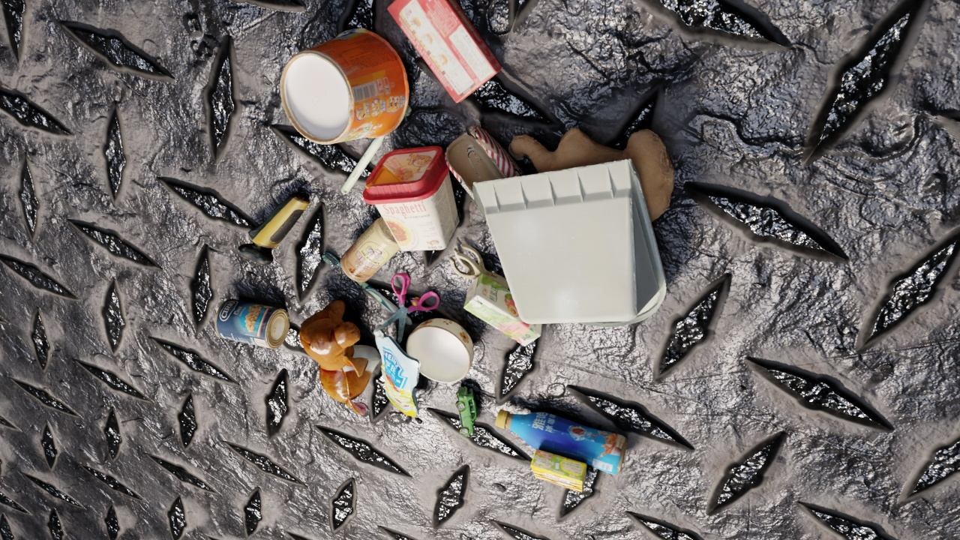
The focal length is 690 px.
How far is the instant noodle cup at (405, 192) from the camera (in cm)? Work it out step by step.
Edge pixels: (410, 147), (410, 251)
Real size ≈ 15.0 cm
Size in the image = 251 - 147 = 104 px
Depth = focal length * real size / size in the image = 690 * 15.0 / 104 = 99.5 cm
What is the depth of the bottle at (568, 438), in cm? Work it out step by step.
Edge pixels: (496, 417), (624, 456)
Real size ≈ 22.3 cm
Size in the image = sqrt((624 - 496)^2 + (456 - 417)^2) = 134 px
Depth = focal length * real size / size in the image = 690 * 22.3 / 134 = 114.8 cm
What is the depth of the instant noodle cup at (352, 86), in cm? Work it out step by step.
Edge pixels: (280, 88), (409, 88)
Real size ≈ 17.4 cm
Size in the image = 409 - 280 = 129 px
Depth = focal length * real size / size in the image = 690 * 17.4 / 129 = 93.1 cm
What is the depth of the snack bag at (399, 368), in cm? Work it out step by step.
Edge pixels: (376, 329), (414, 417)
Real size ≈ 16.4 cm
Size in the image = sqrt((414 - 376)^2 + (417 - 329)^2) = 96 px
Depth = focal length * real size / size in the image = 690 * 16.4 / 96 = 117.9 cm
